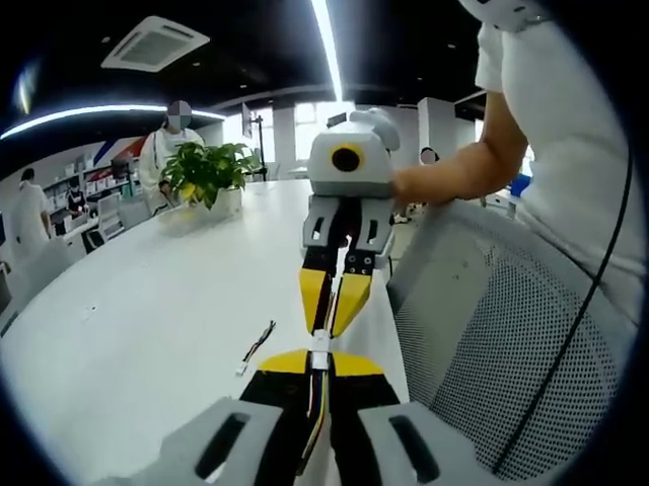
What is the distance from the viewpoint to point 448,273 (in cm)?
23.1

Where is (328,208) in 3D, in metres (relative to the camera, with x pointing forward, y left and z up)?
(0.197, -0.005, 0.040)

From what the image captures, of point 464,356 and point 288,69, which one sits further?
point 288,69

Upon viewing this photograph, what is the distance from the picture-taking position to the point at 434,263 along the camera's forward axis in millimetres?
264

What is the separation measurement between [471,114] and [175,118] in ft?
18.88

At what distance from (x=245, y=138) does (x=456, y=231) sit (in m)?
2.15

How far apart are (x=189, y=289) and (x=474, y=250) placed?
17.98 inches

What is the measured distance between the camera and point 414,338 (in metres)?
0.24

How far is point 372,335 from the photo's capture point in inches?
10.03

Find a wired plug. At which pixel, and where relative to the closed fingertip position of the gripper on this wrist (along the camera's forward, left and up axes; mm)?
(319, 356), offset (-5, -1, -13)

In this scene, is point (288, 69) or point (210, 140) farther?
point (210, 140)

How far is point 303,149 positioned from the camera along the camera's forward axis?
16.457 ft

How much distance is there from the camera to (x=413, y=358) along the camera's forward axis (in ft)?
0.72

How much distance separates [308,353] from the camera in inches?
4.15

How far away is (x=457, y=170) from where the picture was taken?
0.25 meters

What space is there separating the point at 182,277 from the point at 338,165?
0.40m

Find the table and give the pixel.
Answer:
[123,334]

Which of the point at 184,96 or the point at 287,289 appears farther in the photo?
the point at 184,96

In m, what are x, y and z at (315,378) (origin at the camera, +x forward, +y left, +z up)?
(0.110, 0.004, -0.074)
